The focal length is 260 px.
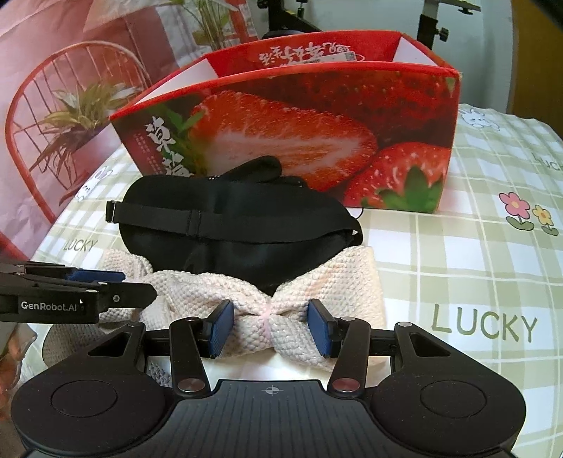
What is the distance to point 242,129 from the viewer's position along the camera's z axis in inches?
7.45

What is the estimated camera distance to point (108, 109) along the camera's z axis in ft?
1.624

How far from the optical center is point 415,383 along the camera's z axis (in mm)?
50

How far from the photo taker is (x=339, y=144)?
0.581 ft

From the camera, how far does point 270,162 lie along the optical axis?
20.5 cm

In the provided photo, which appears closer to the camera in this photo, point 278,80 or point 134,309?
point 278,80

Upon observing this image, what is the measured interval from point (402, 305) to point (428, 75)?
0.497 ft

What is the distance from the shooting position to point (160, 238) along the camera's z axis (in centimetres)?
22.2

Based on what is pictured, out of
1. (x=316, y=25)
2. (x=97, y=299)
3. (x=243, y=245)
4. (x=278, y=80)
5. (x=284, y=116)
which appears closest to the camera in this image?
(x=97, y=299)

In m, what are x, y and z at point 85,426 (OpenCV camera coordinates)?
(-0.038, 0.037, 0.034)

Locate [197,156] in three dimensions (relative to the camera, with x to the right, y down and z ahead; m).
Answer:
(-0.066, -0.082, 0.225)

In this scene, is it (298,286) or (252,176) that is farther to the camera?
(252,176)

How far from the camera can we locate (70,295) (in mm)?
111

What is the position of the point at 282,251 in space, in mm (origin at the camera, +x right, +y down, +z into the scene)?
(10, 3, 185)

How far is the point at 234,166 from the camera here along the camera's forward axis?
0.731ft

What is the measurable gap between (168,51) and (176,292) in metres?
0.734

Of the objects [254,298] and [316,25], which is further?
[316,25]

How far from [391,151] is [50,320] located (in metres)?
0.243

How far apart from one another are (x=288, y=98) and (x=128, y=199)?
0.173m

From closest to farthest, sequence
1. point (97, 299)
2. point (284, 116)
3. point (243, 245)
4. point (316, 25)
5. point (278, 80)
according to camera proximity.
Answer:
point (97, 299), point (278, 80), point (284, 116), point (243, 245), point (316, 25)

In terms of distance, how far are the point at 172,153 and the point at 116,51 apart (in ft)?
1.738

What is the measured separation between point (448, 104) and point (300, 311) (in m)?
0.163

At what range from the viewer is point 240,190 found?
0.211m
